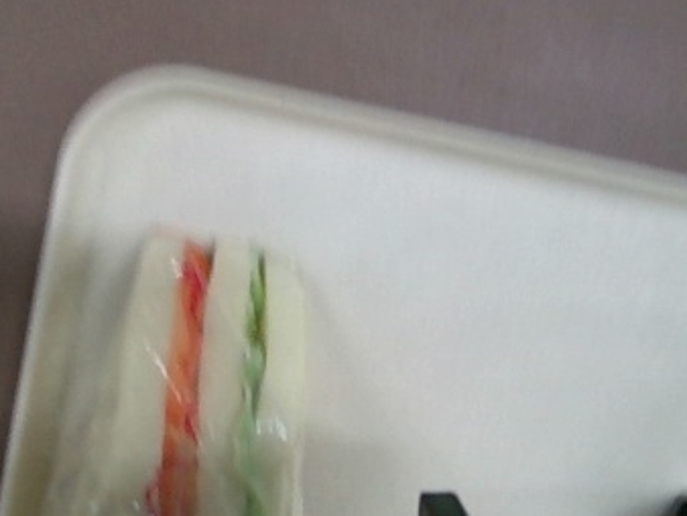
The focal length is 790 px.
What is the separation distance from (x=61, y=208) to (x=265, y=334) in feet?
0.242

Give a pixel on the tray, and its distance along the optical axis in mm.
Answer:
(551, 307), 251 mm

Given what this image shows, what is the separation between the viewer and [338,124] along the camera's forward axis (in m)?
0.241

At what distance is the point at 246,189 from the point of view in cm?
24.0

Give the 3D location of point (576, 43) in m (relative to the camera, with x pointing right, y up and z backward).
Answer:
(0.071, 0.066, -0.247)

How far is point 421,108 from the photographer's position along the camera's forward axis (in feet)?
0.801

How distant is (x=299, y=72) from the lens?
0.240m

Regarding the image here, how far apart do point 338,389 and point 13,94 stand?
5.31 inches

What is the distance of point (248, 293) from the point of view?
0.227 meters

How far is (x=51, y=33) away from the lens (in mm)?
233

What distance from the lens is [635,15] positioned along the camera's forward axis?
0.247m

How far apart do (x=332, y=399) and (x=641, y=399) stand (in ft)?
0.323

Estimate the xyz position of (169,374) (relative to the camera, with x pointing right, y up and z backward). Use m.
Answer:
(-0.046, -0.031, -0.204)

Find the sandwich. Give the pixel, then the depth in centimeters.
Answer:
[196,508], 19.0 centimeters

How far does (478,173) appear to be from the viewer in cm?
24.6

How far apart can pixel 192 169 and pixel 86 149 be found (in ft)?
0.106

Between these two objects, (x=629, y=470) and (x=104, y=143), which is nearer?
(x=104, y=143)
